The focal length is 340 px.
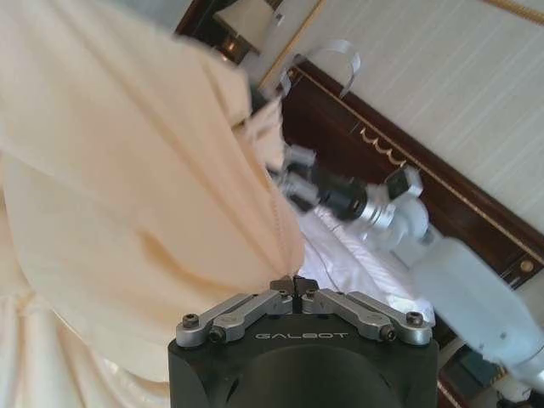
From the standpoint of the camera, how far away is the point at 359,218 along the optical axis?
478 millimetres

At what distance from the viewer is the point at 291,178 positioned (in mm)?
432

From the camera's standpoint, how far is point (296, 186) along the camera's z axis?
16.82 inches

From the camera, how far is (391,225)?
49.1 centimetres

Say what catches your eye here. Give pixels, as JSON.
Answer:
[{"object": "shirt", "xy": [145, 195]}]

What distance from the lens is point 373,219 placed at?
18.96 inches
